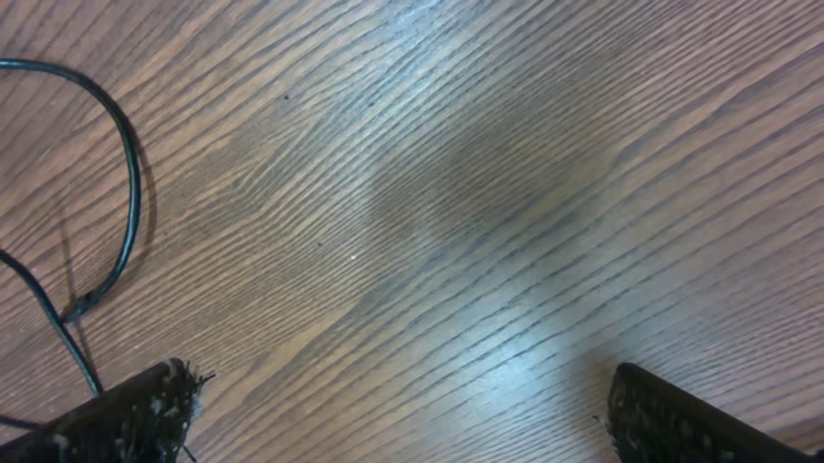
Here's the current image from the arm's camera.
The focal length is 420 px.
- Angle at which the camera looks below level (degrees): 72°
